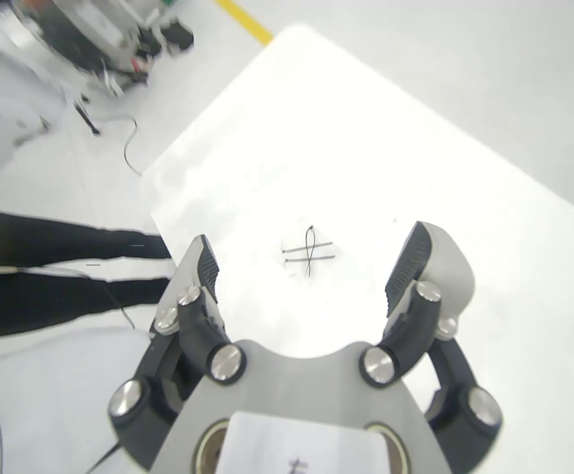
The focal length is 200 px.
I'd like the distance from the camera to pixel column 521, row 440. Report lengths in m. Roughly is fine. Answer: 0.25
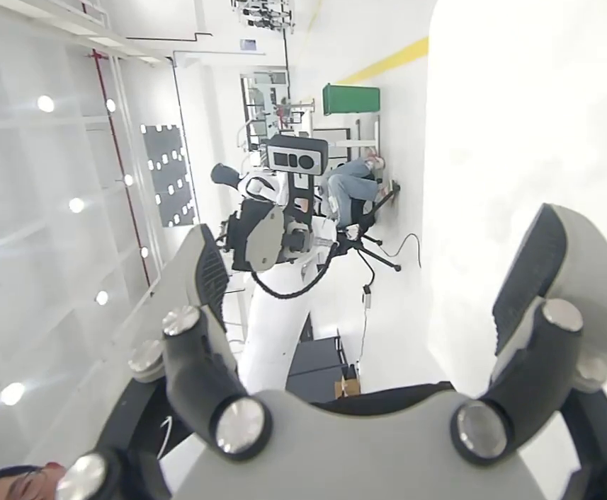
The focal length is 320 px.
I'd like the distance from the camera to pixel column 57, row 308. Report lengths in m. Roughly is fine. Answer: 5.47
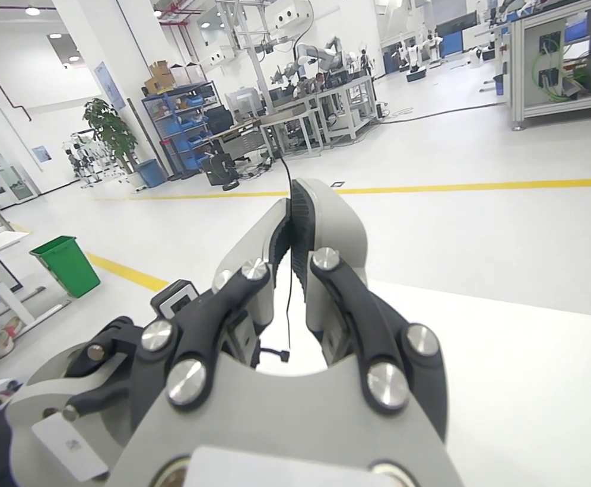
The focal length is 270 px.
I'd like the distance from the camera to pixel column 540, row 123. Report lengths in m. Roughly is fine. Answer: 2.26
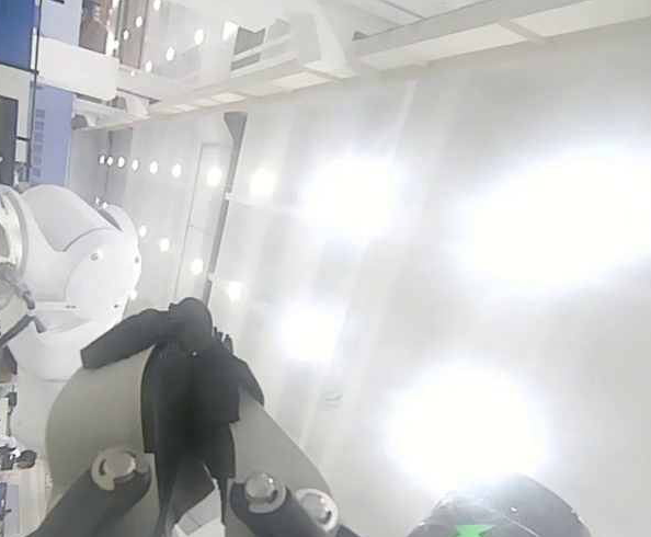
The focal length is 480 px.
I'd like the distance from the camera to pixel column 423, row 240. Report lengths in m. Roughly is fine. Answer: 3.51
